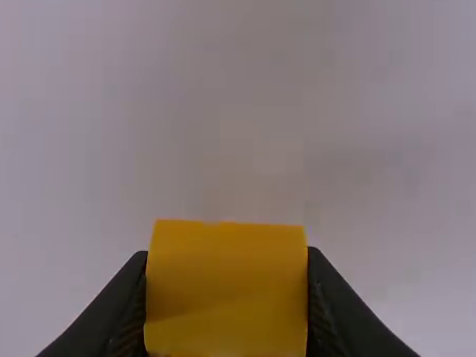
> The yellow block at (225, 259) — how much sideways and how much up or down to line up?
0.0 centimeters to the right and 1.2 centimeters up.
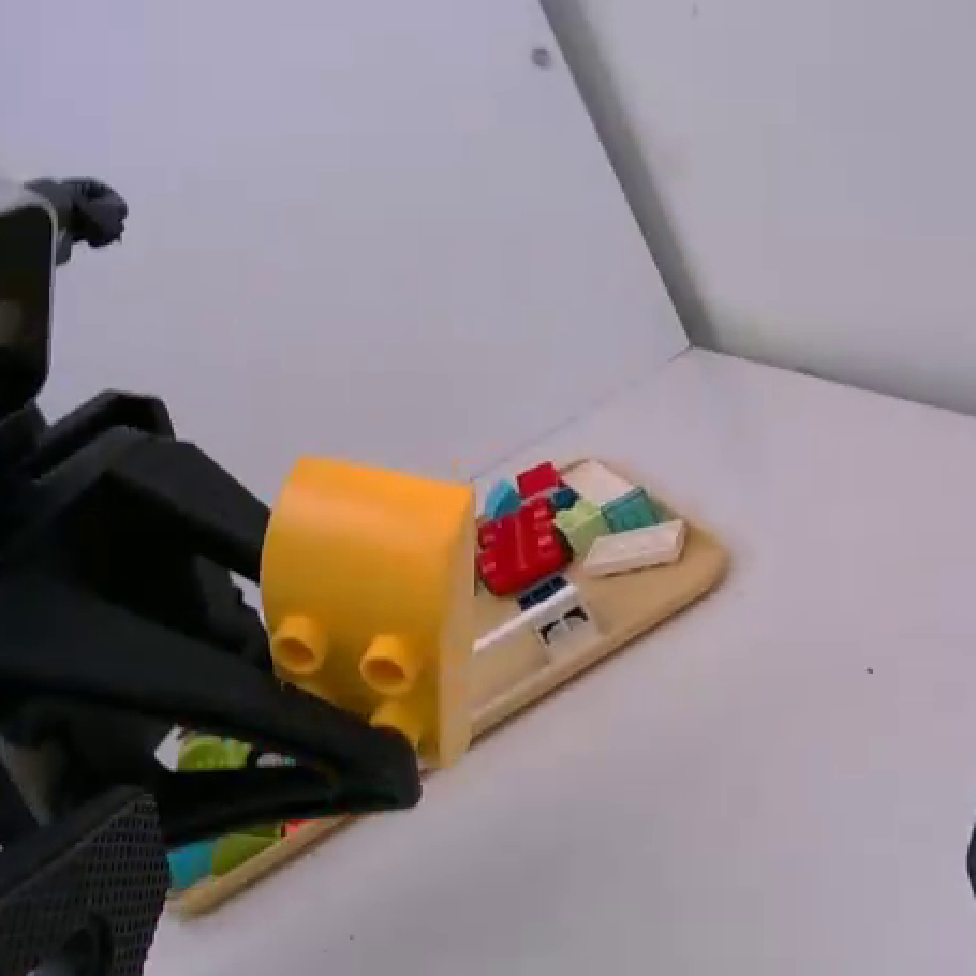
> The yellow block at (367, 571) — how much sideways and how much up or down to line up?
3.2 centimeters to the left and 0.6 centimeters up.
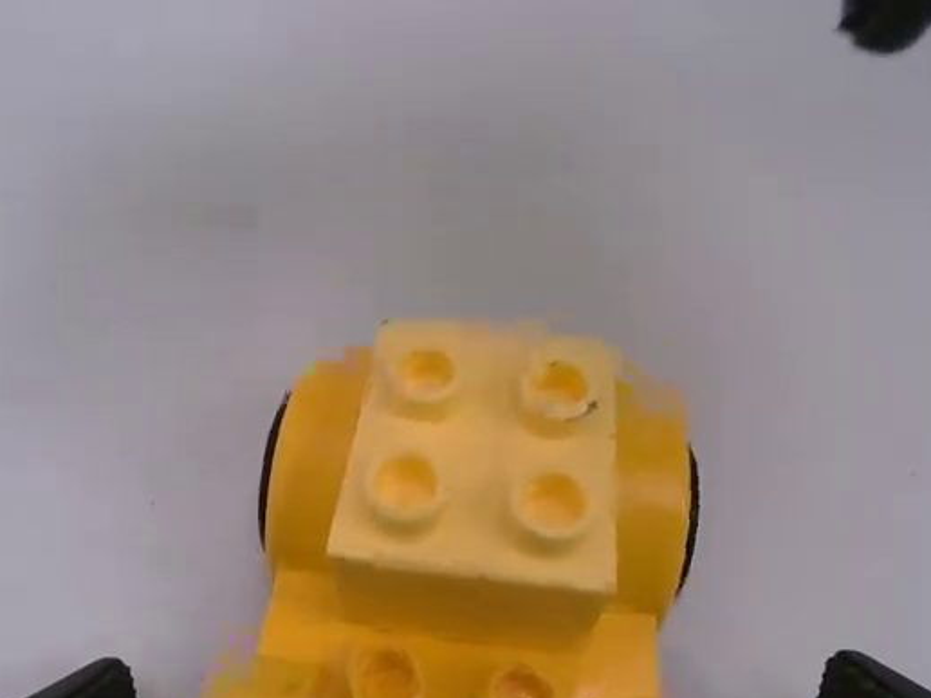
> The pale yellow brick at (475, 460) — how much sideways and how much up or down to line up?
0.1 centimeters to the left and 3.5 centimeters up.
